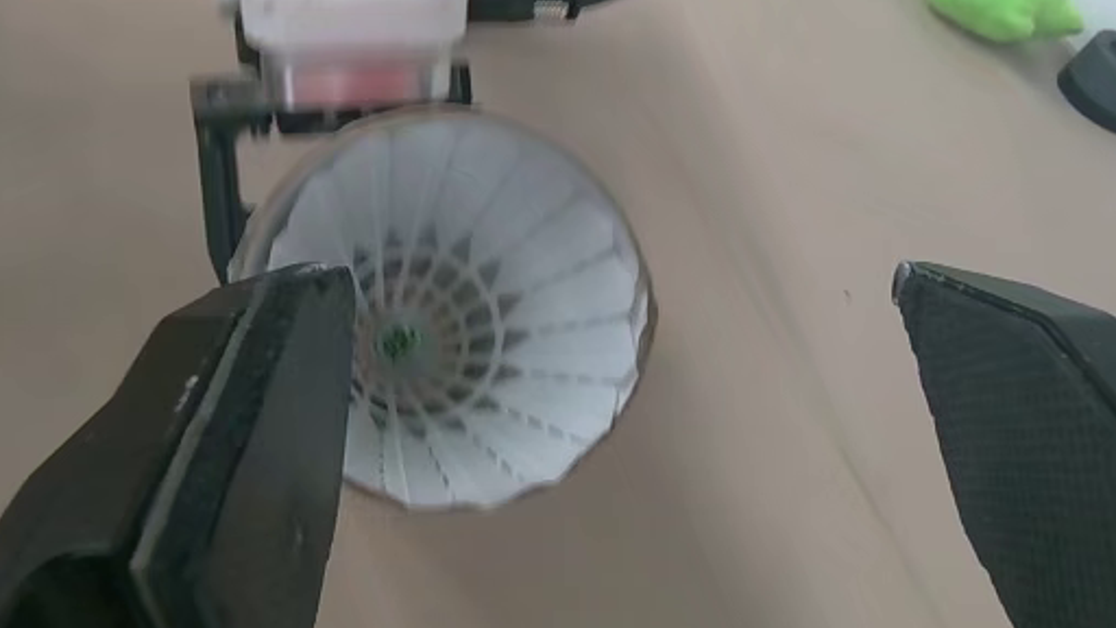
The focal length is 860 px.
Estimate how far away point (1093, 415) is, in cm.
6.7
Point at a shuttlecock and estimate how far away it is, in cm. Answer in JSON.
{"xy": [467, 302], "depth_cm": 16.5}
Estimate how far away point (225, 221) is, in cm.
23.4
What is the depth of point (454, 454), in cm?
15.8
